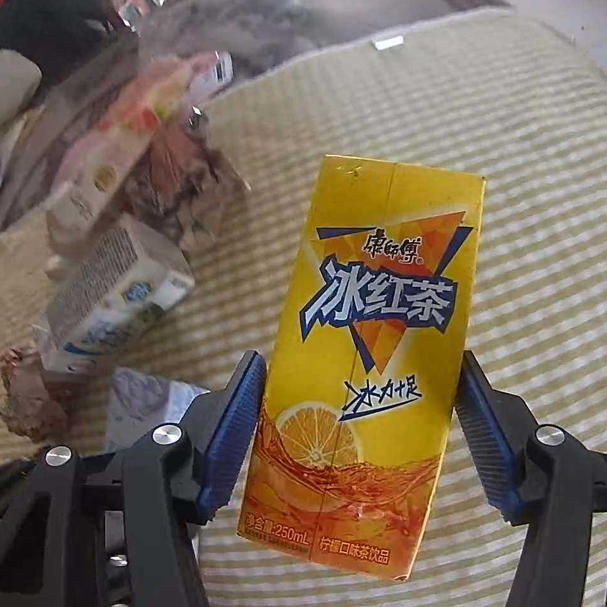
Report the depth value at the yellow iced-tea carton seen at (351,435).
10.1 cm.
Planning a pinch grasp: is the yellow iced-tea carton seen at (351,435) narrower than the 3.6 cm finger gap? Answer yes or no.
no
